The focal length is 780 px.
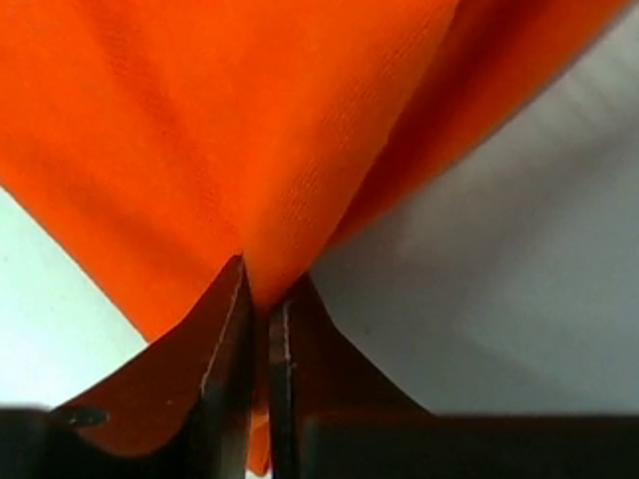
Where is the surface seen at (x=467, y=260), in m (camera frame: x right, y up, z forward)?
(0.023, -0.003, 0.122)

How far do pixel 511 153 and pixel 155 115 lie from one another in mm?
72

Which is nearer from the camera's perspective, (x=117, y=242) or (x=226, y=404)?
(x=226, y=404)

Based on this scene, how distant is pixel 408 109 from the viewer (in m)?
0.114

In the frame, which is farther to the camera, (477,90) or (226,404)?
(477,90)

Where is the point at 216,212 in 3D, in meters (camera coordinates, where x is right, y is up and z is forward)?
(-0.020, 0.005, 0.149)

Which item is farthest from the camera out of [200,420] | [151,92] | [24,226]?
[24,226]

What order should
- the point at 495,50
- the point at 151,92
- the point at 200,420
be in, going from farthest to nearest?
the point at 151,92
the point at 495,50
the point at 200,420

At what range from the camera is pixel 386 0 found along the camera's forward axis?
10.3cm

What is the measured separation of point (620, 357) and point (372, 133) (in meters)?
0.046

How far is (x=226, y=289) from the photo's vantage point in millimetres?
123

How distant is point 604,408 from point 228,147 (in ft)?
0.250

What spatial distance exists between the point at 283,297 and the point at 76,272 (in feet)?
0.338

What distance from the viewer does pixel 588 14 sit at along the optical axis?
96 mm

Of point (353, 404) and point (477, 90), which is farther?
point (477, 90)

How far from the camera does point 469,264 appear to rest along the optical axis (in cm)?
12.2

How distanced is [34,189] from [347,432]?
0.157 metres

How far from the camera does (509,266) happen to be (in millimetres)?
117

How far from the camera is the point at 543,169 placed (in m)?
0.108

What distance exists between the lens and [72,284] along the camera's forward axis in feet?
0.687

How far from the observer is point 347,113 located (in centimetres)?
11.1

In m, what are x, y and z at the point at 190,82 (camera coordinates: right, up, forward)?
(-0.024, 0.029, 0.142)
